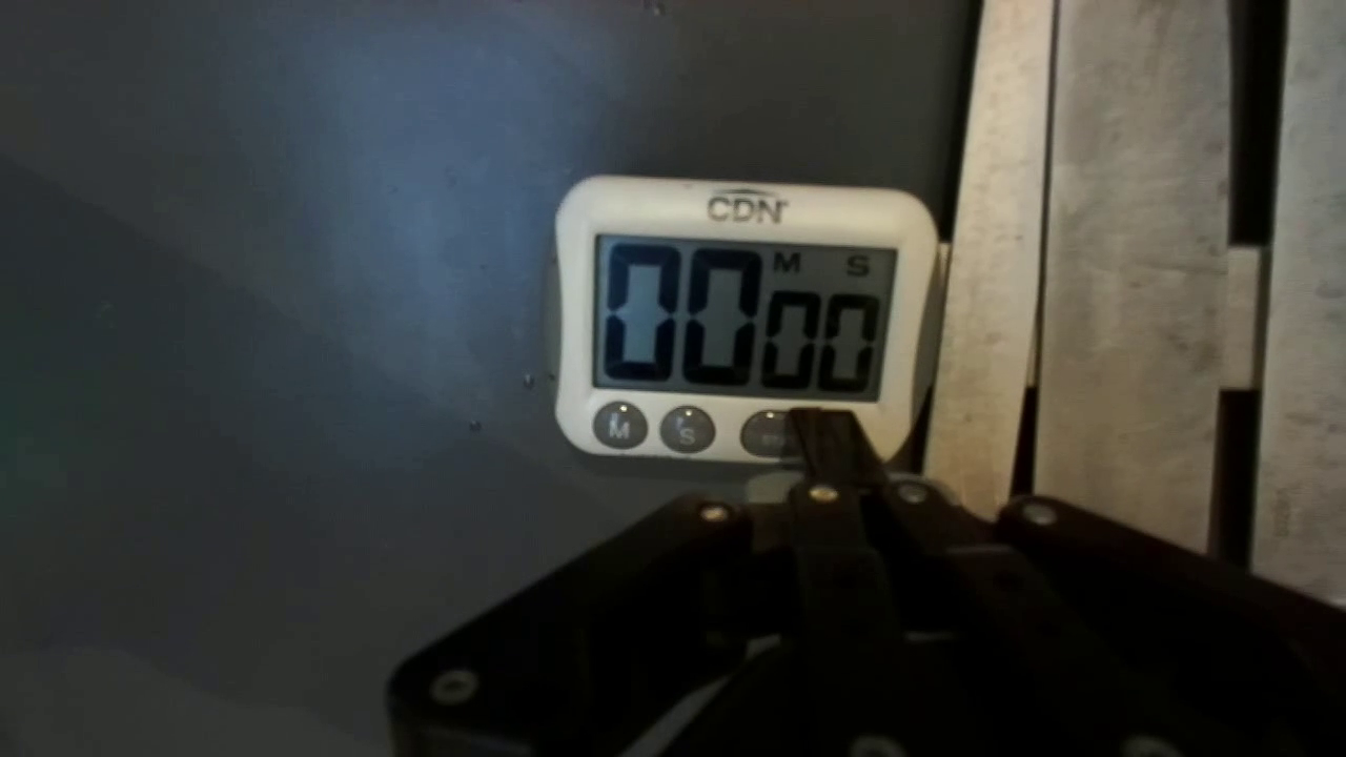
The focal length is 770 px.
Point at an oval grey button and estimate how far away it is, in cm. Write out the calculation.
Pixel: (618, 422)
Edge pixels: (593, 425), (647, 425)
Span in the image = 647 − 593 = 54 px
Real span ≈ 1.2 cm
Distance = focal length × real span / span in the image = 770 × 1.2 / 54 = 17.1 cm
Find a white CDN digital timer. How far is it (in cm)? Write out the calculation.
Pixel: (745, 287)
Edge pixels: (558, 313), (920, 330)
Span in the image = √((920 − 558)² + (330 − 313)²) = 362 px
Real span ≈ 7.7 cm
Distance = focal length × real span / span in the image = 770 × 7.7 / 362 = 16.4 cm
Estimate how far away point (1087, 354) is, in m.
0.179
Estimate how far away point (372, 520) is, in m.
0.208
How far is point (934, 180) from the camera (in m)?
0.179
